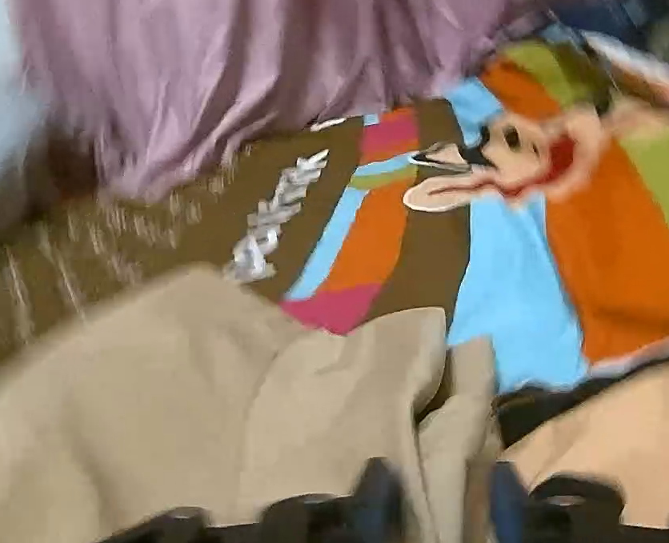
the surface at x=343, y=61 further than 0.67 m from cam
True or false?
True

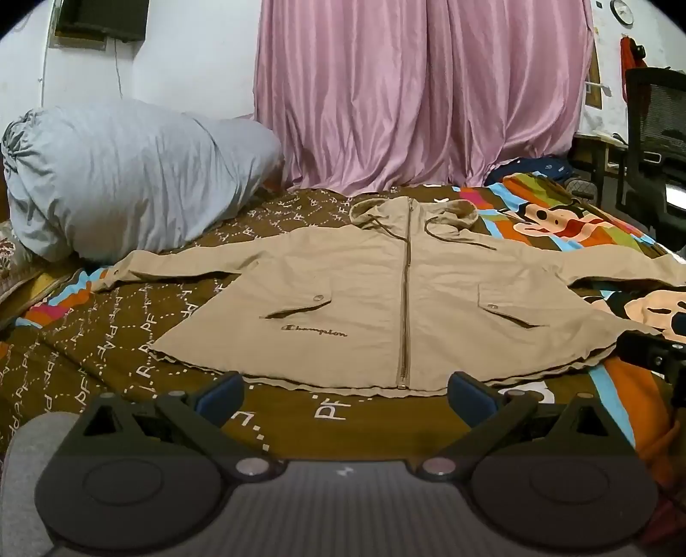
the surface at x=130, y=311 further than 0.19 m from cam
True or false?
True

